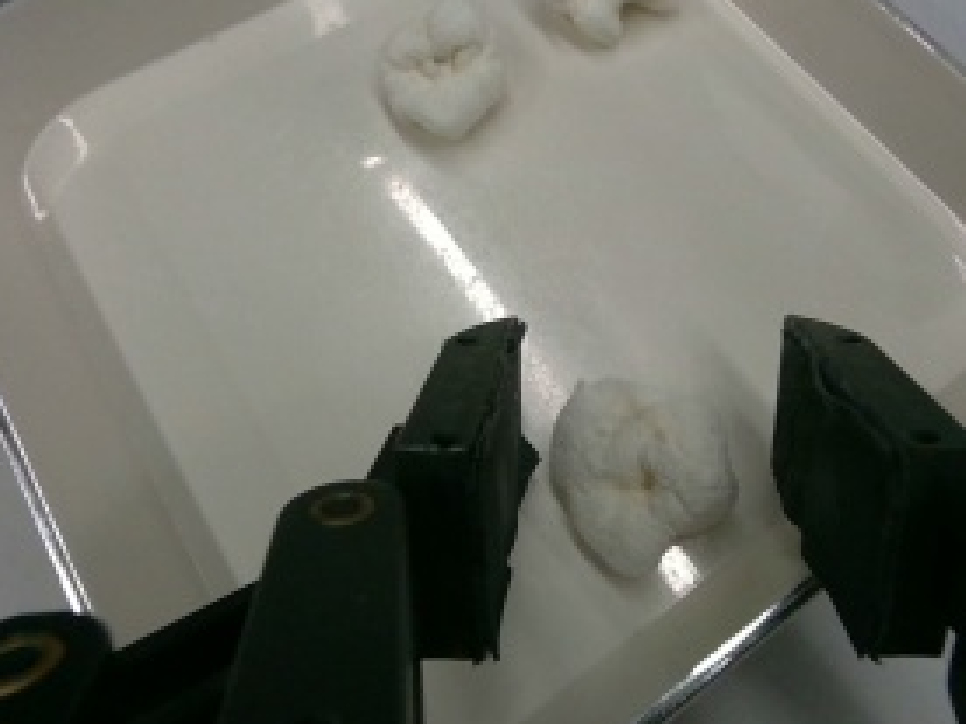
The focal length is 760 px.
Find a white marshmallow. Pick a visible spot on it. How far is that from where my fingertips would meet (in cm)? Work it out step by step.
Where the fingertips would meet: at (646, 387), depth ~ 11.2 cm
White marshmallow: at (642, 466), depth ~ 10.3 cm
Forward = object depth - fingertip depth = 10.3 - 11.2 = -0.9 cm
Right of the fingertips ~ -0.1 cm
Down from the fingertips ~ 1.0 cm
Distance = sqrt(forward**2 + right**2 + down**2) = sqrt((-0.9)**2 + (-0.1)**2 + 1.0**2) = 1.3 cm
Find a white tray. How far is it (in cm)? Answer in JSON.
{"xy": [218, 250], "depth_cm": 12.7}
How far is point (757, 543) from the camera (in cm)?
10.8
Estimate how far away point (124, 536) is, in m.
0.103
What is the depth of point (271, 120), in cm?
13.9
